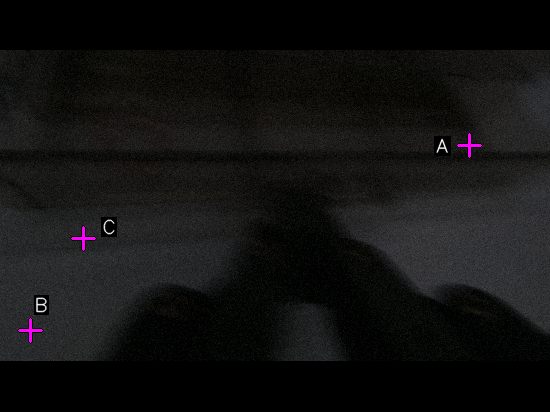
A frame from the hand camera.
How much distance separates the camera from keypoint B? around 79mm
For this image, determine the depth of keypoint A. around 167mm
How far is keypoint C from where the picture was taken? around 93mm
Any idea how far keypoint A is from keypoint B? around 218mm
